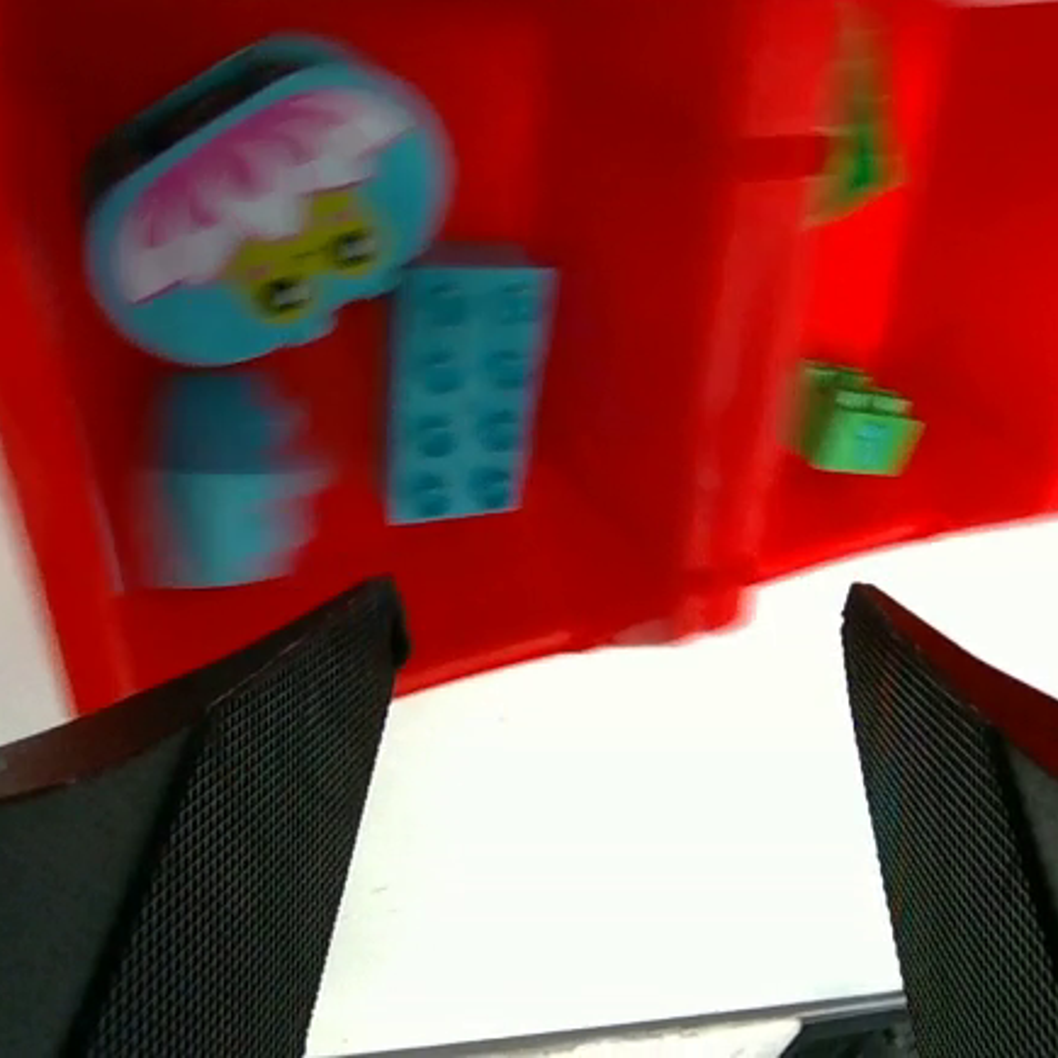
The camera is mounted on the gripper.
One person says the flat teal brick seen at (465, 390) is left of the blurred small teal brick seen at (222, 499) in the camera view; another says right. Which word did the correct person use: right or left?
Right
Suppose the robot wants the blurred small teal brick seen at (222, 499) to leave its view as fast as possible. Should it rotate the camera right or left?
Right
